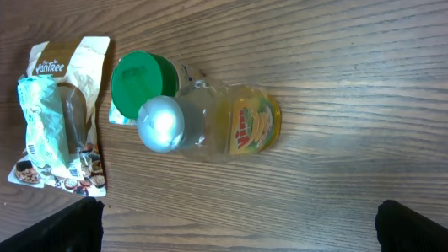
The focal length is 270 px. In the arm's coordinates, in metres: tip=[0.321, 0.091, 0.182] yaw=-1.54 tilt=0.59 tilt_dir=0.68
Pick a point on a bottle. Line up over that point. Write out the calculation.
Bottle: pixel (224, 122)
Where the gripper would land: (318, 153)
Error right in the picture ≈ -0.044 m
Error up in the picture ≈ 0.030 m
Picture right, in the arm's axes = (cos(yaw), sin(yaw)) = (cos(-1.54), sin(-1.54)) = (0.031, -1.000)
Picture up, in the arm's axes = (-sin(yaw), cos(yaw)) = (1.000, 0.031)
Move = error right × picture right + error up × picture up = -0.044 × (0.031, -1.000) + 0.030 × (1.000, 0.031) = (0.029, 0.045) m
Goal = tip + move = (0.321, 0.091) + (0.029, 0.045) = (0.350, 0.136) m
Length of the move = √(0.029² + 0.045²) = 0.054 m
Lined up before the move (within 0.02 m)? 0.054 ≥ 0.02, so no
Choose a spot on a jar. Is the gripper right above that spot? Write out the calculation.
Jar: pixel (145, 85)
Where the gripper would land: (318, 153)
Error right in the picture ≈ -0.145 m
Error up in the picture ≈ 0.063 m
Picture right, in the arm's axes = (cos(yaw), sin(yaw)) = (cos(-1.54), sin(-1.54)) = (0.031, -1.000)
Picture up, in the arm's axes = (-sin(yaw), cos(yaw)) = (1.000, 0.031)
Move = error right × picture right + error up × picture up = -0.145 × (0.031, -1.000) + 0.063 × (1.000, 0.031) = (0.059, 0.147) m
Goal = tip + move = (0.321, 0.091) + (0.059, 0.147) = (0.380, 0.238) m
Length of the move = √(0.059² + 0.147²) = 0.158 m
Lined up (within 0.02 m)? 0.158 ≥ 0.02, so no
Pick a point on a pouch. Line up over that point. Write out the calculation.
Pouch: pixel (72, 63)
Where the gripper would land: (318, 153)
Error right in the picture ≈ -0.313 m
Error up in the picture ≈ 0.107 m
Picture right, in the arm's axes = (cos(yaw), sin(yaw)) = (cos(-1.54), sin(-1.54)) = (0.031, -1.000)
Picture up, in the arm's axes = (-sin(yaw), cos(yaw)) = (1.000, 0.031)
Move = error right × picture right + error up × picture up = -0.313 × (0.031, -1.000) + 0.107 × (1.000, 0.031) = (0.097, 0.316) m
Goal = tip + move = (0.321, 0.091) + (0.097, 0.316) = (0.418, 0.407) m
Length of the move = √(0.097² + 0.316²) = 0.331 m
Lined up before the move (within 0.02 m)? 0.331 ≥ 0.02, so no
